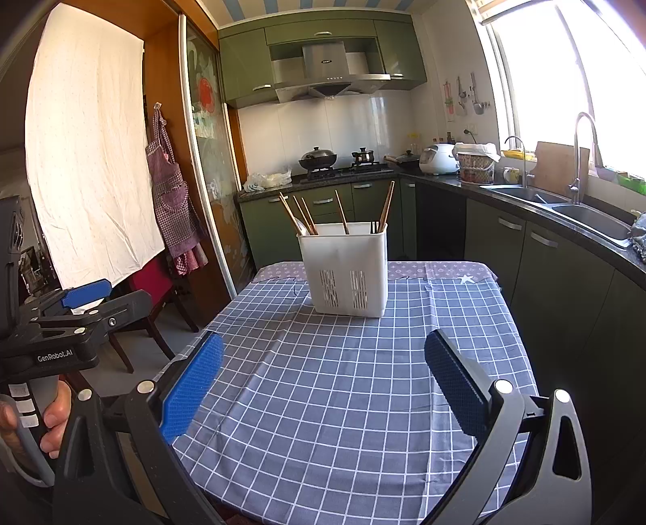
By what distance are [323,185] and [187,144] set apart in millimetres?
1037

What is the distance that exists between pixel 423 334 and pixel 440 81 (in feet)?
7.312

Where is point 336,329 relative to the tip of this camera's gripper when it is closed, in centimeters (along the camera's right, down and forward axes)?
(2.6, 7.3, 29.4)

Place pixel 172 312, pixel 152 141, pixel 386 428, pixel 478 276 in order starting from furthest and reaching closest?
pixel 172 312, pixel 152 141, pixel 478 276, pixel 386 428

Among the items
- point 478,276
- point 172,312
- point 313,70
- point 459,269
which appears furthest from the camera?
point 172,312

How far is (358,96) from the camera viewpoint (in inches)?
78.25

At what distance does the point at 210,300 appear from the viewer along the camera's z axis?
155.5 cm

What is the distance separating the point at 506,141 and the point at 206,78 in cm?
215.1

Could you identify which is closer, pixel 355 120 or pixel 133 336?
pixel 133 336

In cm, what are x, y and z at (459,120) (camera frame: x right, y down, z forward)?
(110.4, -116.7, 150.5)

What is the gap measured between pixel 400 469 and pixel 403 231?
1991 millimetres

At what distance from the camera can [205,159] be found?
1.323 meters

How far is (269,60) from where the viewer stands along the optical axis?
58.51 inches

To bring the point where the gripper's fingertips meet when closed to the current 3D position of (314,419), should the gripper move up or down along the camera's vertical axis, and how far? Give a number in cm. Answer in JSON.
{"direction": "down", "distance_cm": 15.3}

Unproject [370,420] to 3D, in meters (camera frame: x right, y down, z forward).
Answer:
(0.060, 0.184, 0.254)

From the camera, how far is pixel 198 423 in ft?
0.869

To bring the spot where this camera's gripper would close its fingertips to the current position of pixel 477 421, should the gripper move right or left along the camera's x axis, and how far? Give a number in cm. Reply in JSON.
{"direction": "right", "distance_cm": 4.9}

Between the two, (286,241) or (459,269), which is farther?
(286,241)

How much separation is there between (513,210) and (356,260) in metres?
0.756

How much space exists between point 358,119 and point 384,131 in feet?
0.911

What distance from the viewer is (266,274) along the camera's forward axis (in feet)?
2.210

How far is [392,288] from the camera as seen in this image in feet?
1.681

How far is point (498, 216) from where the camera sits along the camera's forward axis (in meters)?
0.799

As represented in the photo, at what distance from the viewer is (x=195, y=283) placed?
1507mm

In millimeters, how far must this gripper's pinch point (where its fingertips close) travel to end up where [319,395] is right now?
220

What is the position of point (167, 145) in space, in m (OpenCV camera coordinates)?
(-0.874, -0.691, 1.096)

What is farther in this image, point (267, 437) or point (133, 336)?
point (133, 336)
